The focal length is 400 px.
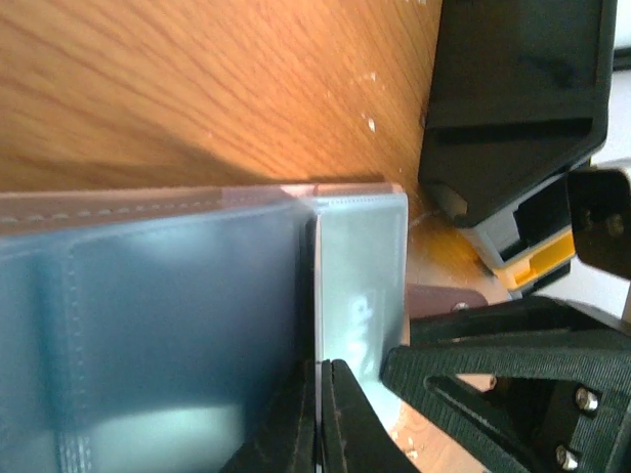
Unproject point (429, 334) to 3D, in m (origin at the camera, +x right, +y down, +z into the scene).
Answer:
(0.049, 0.042, 0.171)

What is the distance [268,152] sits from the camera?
4.04 inches

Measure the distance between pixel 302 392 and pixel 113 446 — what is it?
33 millimetres

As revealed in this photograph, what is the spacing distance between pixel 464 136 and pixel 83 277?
18.3cm

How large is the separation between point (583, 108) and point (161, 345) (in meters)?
0.183

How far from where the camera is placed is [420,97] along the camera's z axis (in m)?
0.204

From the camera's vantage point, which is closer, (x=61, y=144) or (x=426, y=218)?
(x=61, y=144)

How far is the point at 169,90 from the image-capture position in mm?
76

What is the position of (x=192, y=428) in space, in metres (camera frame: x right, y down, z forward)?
(-0.025, 0.039, 0.080)

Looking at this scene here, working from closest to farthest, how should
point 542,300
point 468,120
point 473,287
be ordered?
1. point 542,300
2. point 468,120
3. point 473,287

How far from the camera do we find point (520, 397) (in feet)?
0.554

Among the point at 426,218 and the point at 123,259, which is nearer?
the point at 123,259

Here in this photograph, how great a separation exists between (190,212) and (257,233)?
0.019 meters

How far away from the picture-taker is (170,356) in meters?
0.074

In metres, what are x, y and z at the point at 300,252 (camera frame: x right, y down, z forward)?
(-0.004, 0.004, 0.107)

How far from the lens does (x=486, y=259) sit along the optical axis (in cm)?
25.5

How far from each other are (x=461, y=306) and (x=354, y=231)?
0.088 meters

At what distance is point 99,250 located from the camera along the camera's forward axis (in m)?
0.063

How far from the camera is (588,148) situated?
163 millimetres

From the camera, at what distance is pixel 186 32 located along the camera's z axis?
0.078 metres

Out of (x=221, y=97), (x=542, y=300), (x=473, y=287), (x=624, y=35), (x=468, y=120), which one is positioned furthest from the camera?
(x=624, y=35)

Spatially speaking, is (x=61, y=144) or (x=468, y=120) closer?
(x=61, y=144)
